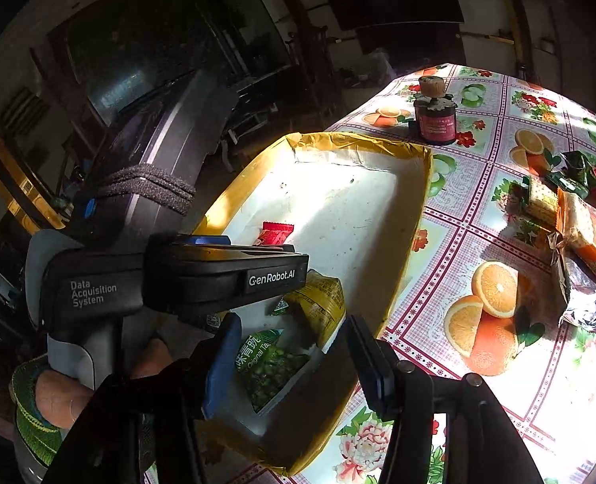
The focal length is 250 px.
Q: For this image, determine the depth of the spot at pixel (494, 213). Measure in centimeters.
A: 17.8 centimeters
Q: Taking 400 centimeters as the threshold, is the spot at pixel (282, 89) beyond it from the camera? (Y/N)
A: N
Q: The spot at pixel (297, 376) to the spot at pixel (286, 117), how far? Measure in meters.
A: 1.631 meters
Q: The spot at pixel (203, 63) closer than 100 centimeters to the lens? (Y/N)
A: N
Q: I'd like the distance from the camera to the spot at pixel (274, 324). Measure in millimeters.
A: 189 millimeters
